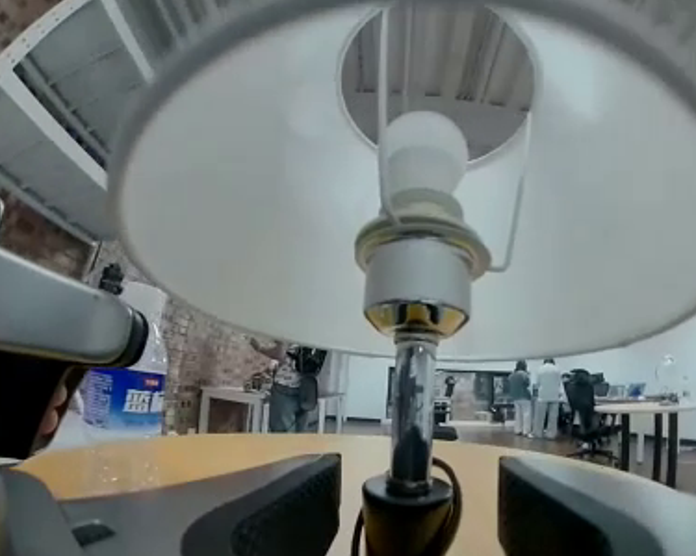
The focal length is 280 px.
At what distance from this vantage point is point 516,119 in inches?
64.84

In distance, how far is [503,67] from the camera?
4.759 ft

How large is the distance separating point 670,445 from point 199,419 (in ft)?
11.74

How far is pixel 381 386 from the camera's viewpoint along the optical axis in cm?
515.3

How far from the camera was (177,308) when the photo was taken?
1977mm

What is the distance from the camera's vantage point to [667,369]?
1.15 m

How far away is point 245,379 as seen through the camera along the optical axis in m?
2.80

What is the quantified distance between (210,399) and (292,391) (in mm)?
888

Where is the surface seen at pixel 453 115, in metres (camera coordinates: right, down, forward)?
(0.659, -1.136, 1.716)

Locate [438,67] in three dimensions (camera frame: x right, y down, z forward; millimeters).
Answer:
(515, -1425, 1606)

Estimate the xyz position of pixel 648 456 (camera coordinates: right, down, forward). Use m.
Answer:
(3.026, 1.829, 1.439)

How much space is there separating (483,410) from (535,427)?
152.3 cm

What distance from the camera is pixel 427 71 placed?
1.65 m

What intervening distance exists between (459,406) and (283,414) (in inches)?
172.01

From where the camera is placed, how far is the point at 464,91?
5.609ft

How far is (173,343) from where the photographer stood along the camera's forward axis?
6.328ft

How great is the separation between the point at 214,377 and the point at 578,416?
3545 mm
